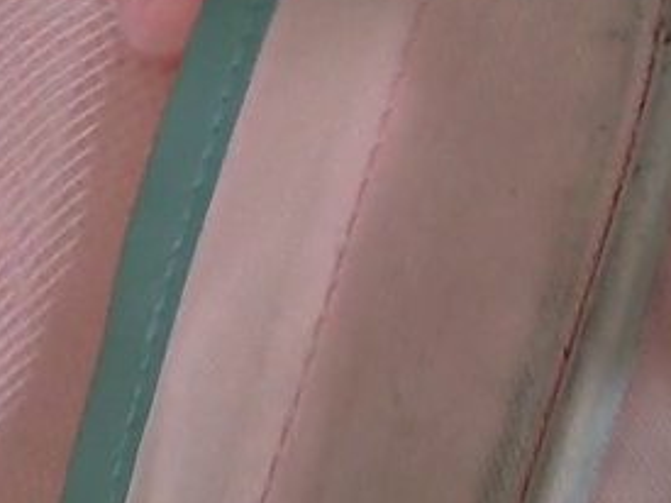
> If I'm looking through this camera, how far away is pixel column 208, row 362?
Maybe 12.8 centimeters.
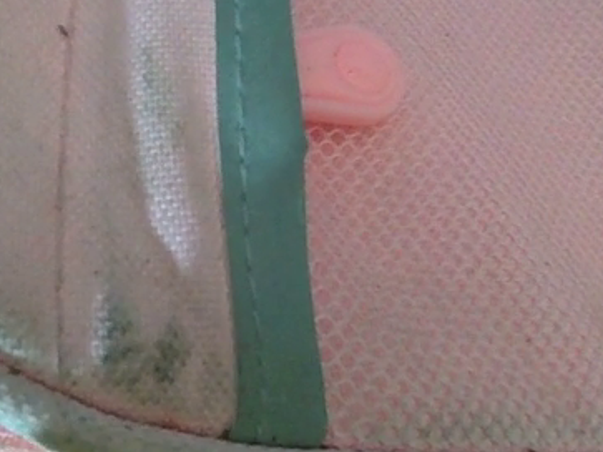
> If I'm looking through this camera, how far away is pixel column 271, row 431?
Maybe 6.9 centimeters.
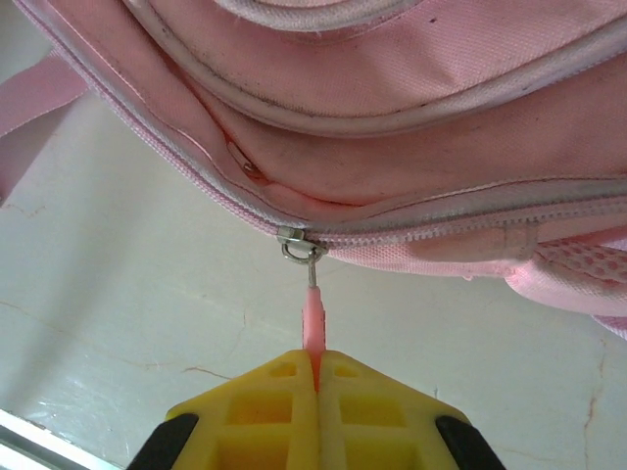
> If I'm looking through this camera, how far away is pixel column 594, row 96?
Maybe 12.2 centimeters.
